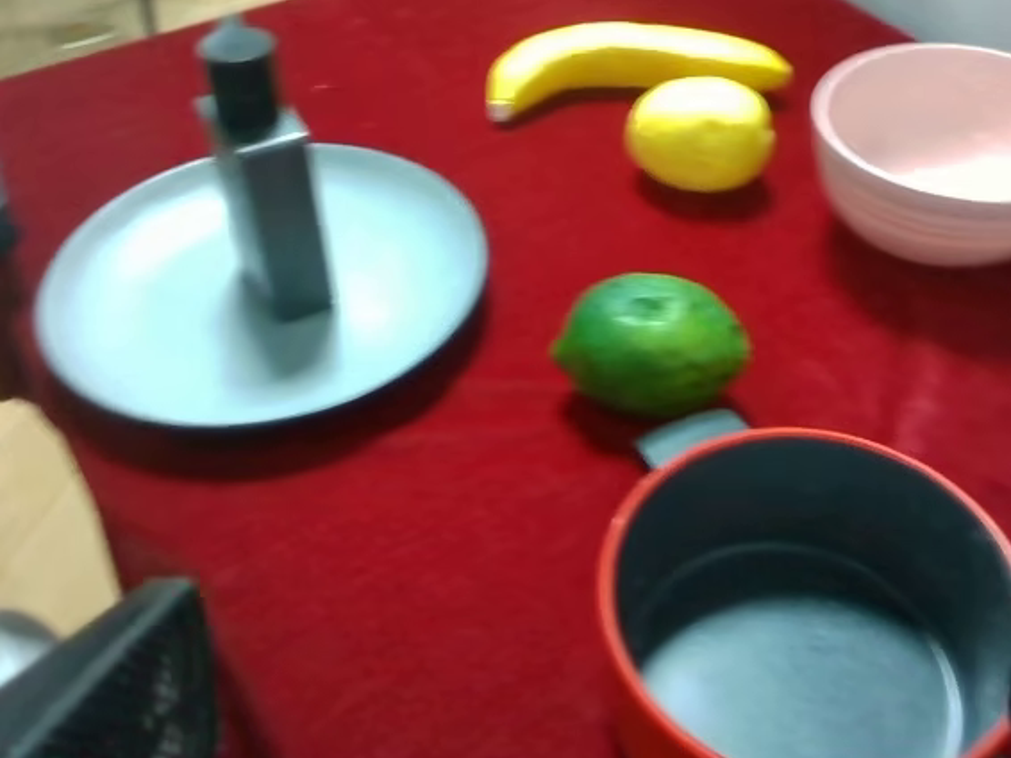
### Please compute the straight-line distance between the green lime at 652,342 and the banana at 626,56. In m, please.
0.302 meters.

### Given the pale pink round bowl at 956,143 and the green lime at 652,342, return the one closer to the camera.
The green lime.

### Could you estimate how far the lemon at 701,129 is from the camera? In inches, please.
23.8 inches.

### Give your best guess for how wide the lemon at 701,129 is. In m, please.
0.086 meters.

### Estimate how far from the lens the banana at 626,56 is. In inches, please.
27.9 inches.

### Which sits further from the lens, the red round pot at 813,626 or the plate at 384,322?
The plate.

